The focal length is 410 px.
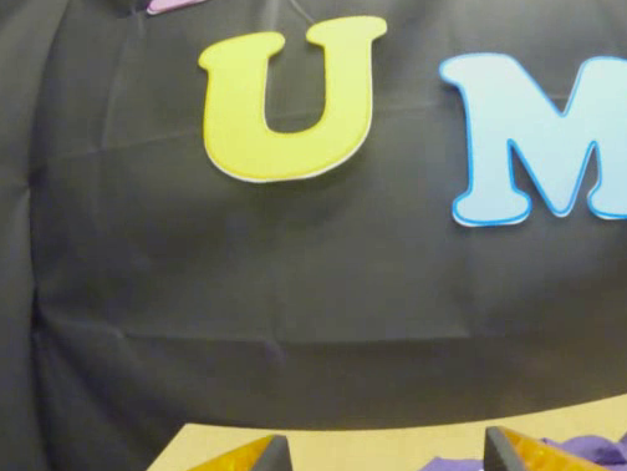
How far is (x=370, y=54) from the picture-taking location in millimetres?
589

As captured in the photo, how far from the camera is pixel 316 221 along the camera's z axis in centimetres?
61.9

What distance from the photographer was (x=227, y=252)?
0.652 m

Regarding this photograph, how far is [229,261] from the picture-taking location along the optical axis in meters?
0.653

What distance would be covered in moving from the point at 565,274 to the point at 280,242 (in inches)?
18.18

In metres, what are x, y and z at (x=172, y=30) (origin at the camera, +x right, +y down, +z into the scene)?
(-0.295, -0.450, 0.651)

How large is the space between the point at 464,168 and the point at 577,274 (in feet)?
0.880

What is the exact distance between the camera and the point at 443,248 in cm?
58.0

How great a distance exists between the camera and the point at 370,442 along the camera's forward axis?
564 millimetres

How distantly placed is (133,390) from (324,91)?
735 millimetres

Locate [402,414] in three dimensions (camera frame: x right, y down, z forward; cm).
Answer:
(14.3, 34.9, 60.8)

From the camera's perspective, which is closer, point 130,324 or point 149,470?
point 149,470

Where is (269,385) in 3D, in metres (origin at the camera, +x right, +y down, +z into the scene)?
(-0.086, 0.296, 0.654)

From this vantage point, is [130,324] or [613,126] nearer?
[613,126]

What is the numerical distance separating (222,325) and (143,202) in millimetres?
280

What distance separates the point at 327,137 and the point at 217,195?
0.685ft

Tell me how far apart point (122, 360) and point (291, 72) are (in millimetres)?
681

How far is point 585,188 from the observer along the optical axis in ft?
1.684

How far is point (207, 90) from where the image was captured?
64.5 centimetres

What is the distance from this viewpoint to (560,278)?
0.534m
